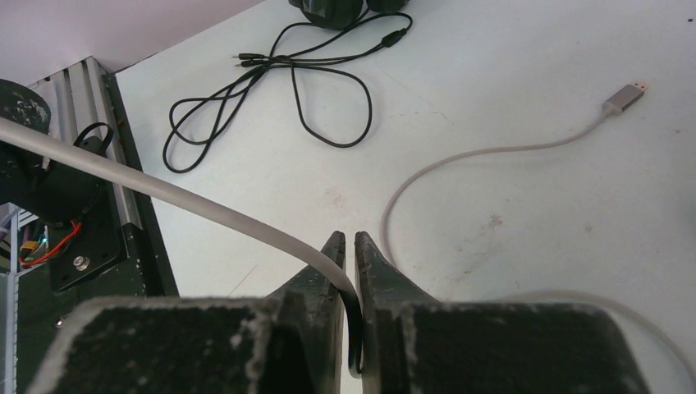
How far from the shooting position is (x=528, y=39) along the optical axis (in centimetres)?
40.8

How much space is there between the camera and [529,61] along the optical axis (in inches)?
15.34

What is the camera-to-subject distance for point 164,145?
1.391 ft

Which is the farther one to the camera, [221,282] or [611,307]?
[221,282]

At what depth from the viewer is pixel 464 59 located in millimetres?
409

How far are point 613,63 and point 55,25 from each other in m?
0.739

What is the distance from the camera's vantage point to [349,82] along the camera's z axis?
16.65 inches

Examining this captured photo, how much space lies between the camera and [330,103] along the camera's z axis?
0.410 metres

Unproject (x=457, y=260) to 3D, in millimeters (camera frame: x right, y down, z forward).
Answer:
(87, 52, 288)

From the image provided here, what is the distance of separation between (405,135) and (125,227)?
0.305 m

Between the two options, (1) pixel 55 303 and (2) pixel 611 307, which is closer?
(2) pixel 611 307

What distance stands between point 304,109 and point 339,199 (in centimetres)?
13.5

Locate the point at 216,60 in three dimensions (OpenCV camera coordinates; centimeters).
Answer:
(-19.0, -19.4, 49.6)

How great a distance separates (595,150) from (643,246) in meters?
0.095

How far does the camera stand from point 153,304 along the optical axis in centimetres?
3.5

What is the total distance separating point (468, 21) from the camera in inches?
17.46

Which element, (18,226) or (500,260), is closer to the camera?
(500,260)

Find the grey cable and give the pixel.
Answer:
(208,208)
